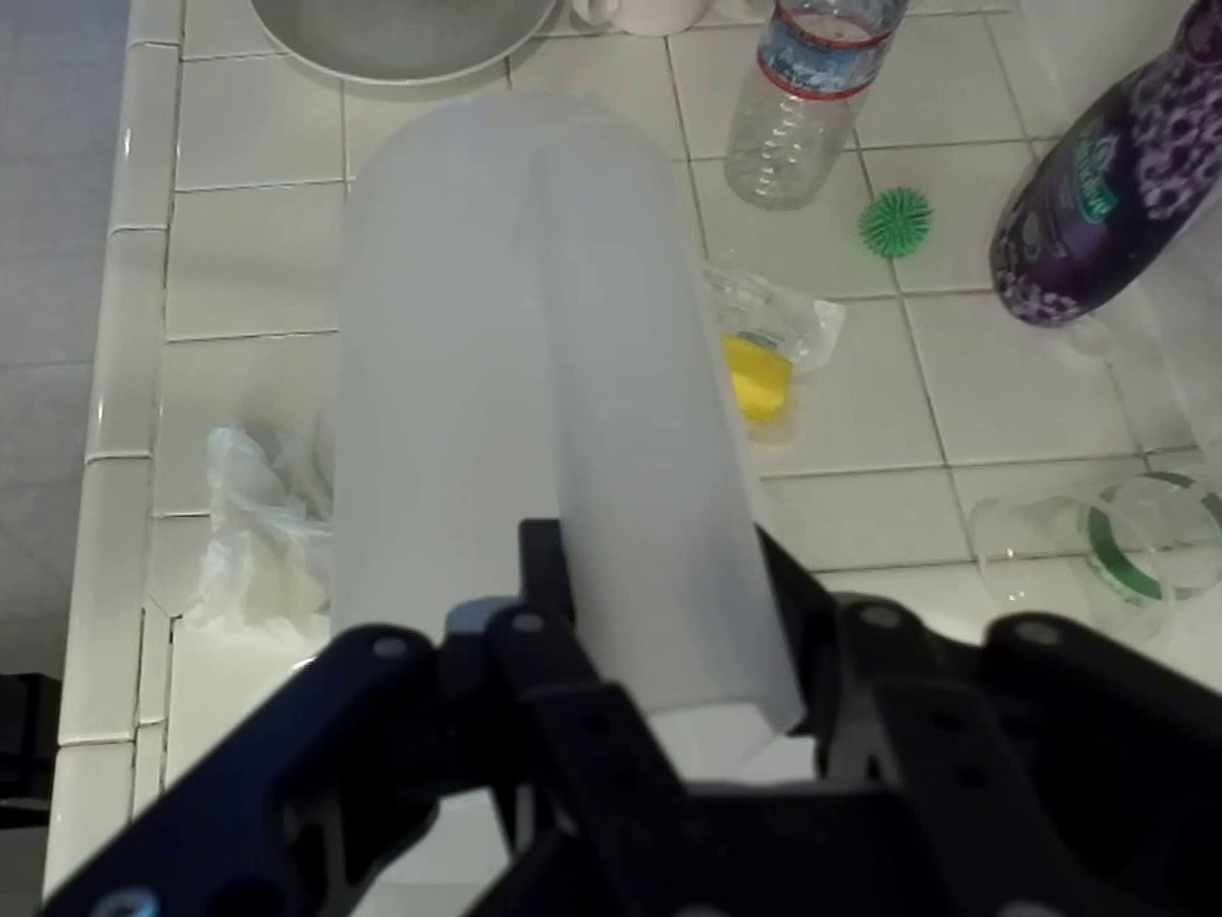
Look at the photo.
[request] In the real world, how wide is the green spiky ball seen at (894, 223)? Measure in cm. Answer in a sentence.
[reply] The physical width of the green spiky ball seen at (894, 223) comes out to 4 cm.
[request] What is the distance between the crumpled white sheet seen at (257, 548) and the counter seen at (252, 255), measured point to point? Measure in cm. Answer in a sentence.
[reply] The crumpled white sheet seen at (257, 548) and the counter seen at (252, 255) are 20 cm apart.
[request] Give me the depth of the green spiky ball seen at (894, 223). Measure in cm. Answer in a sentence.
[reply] The green spiky ball seen at (894, 223) has a depth from the camera of 55 cm.
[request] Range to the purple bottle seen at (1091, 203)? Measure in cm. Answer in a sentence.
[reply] The distance between the camera and the purple bottle seen at (1091, 203) comes out to 47 cm.
